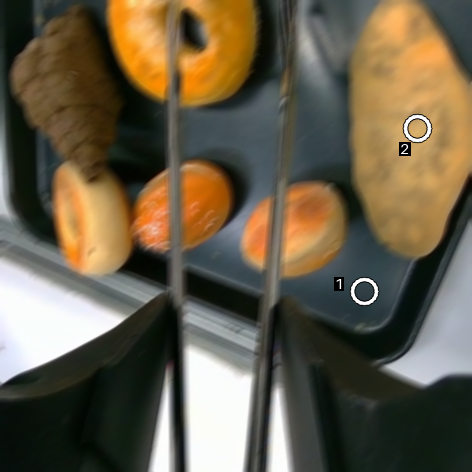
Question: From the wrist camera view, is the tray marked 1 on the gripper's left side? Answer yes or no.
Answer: No

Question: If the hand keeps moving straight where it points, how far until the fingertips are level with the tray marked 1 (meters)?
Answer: 0.080

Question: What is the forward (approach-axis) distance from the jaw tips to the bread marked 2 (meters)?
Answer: 0.095

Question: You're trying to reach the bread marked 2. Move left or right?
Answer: right

